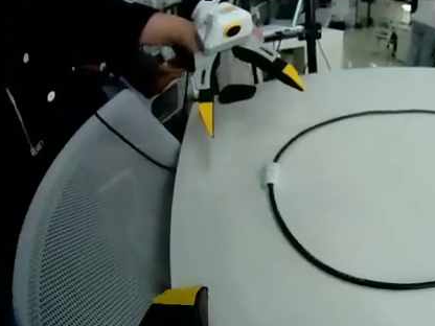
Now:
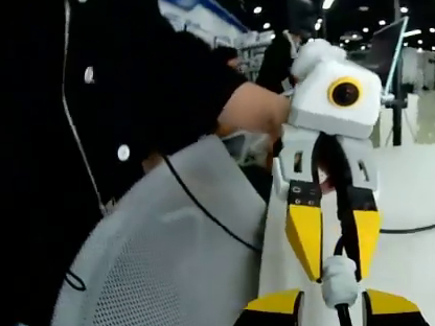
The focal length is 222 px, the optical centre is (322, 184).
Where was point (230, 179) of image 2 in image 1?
[146, 126]
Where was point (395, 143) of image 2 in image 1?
[311, 71]
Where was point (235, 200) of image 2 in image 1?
[152, 143]
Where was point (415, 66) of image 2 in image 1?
[347, 5]
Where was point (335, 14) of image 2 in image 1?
out of view
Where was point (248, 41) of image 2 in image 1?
out of view
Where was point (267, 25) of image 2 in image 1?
out of view
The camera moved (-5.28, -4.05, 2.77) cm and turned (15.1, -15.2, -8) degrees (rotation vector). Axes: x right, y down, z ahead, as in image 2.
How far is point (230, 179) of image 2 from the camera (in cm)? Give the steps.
Match in image 1: (146, 126)
Lens distortion: too large to triangulate
Depth by eye ≈ 34.4 cm
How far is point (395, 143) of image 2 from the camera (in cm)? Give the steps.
Match in image 1: (311, 71)
Lens distortion: too large to triangulate
Depth by eye ≈ 79.5 cm
